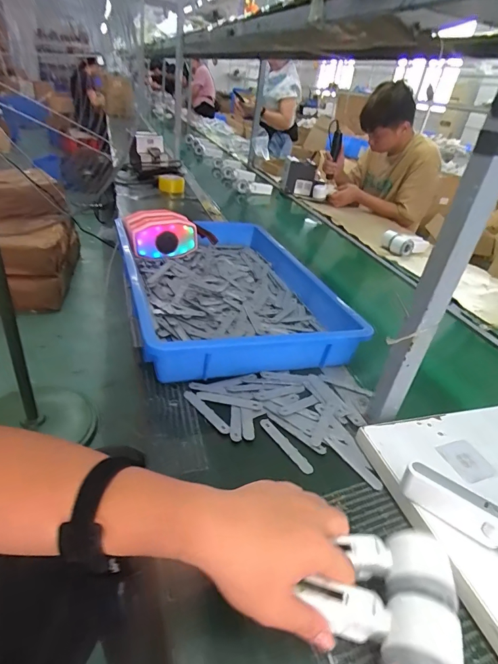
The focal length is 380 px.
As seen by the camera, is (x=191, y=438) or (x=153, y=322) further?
(x=153, y=322)

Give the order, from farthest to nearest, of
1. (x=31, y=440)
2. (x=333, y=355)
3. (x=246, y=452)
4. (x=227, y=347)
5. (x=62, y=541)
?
(x=333, y=355)
(x=227, y=347)
(x=246, y=452)
(x=31, y=440)
(x=62, y=541)

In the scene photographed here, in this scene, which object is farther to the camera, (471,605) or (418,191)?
(418,191)

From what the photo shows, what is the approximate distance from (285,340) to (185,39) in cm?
175.4

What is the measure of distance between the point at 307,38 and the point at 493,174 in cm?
105.2

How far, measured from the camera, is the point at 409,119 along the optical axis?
57.40 inches

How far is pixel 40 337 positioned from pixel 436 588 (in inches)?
73.23

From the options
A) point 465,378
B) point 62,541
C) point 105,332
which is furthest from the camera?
point 105,332

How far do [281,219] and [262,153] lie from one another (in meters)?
0.47

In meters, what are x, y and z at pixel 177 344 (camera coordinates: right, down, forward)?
(-0.097, 0.017, 0.522)

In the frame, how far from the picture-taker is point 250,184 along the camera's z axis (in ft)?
5.59

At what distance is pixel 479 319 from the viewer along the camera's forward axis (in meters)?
0.91

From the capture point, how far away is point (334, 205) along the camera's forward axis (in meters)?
1.68

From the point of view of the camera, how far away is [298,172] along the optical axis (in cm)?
171.6

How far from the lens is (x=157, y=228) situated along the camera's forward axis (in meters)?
0.85

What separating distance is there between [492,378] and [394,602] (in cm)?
64.8

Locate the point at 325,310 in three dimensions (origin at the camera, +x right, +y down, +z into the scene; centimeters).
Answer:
(15.8, -4.4, 78.8)

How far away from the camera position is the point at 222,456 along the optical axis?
48.2 centimetres

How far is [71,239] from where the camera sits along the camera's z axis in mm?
2409

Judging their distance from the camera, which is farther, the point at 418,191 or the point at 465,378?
the point at 418,191

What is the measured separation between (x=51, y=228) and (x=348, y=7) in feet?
6.03

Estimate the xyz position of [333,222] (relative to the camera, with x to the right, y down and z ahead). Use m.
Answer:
(0.321, -0.414, 1.450)

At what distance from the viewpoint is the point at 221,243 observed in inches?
39.91
